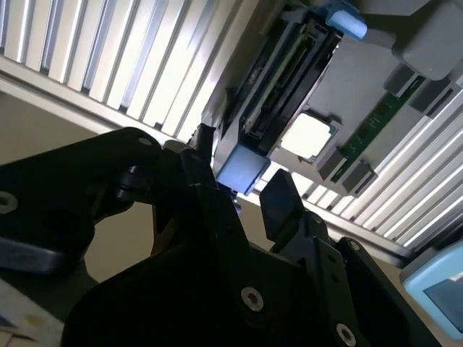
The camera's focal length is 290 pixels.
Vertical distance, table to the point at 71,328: 26.4 cm
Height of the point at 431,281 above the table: 4.1 cm
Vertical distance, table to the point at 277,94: 15.2 cm
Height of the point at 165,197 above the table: 21.0 cm
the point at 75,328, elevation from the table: 26.4 cm
